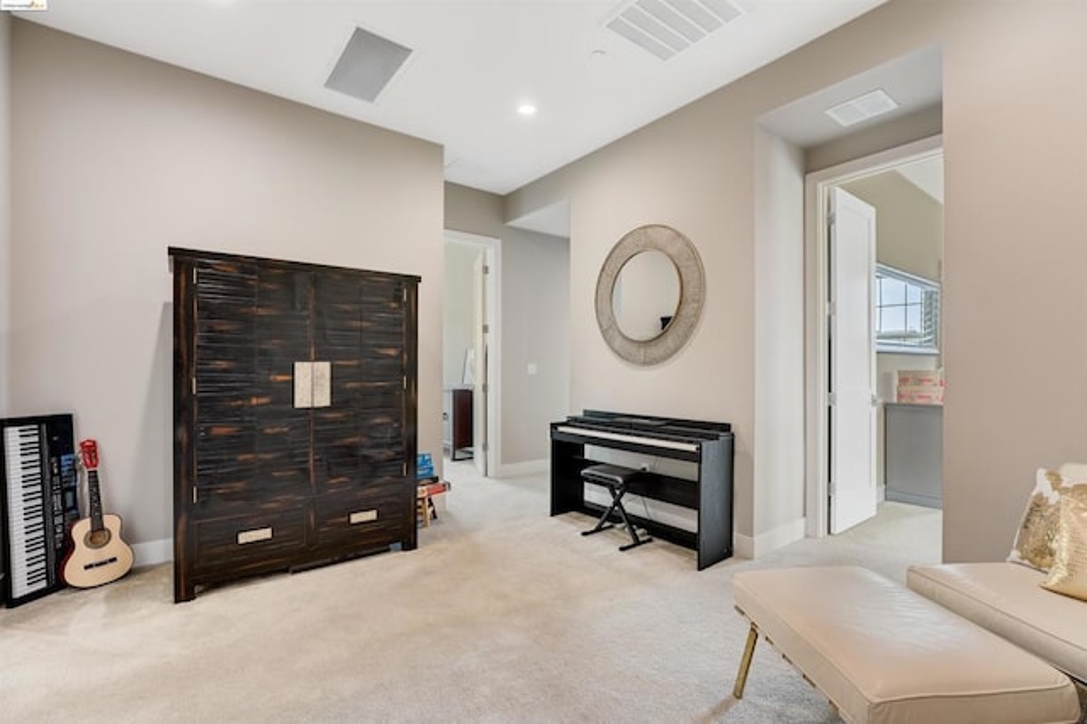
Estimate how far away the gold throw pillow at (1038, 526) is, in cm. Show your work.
Edges: (1058, 472), (1027, 567)
True span ≈ 35.6 cm
Span in the image = √((1058 - 1027)² + (567 - 472)²) = 100 px
Focal length ≈ 530 px
Depth = focal length · true span / span in the image = 530 · 35.6 / 100 = 188.7 cm
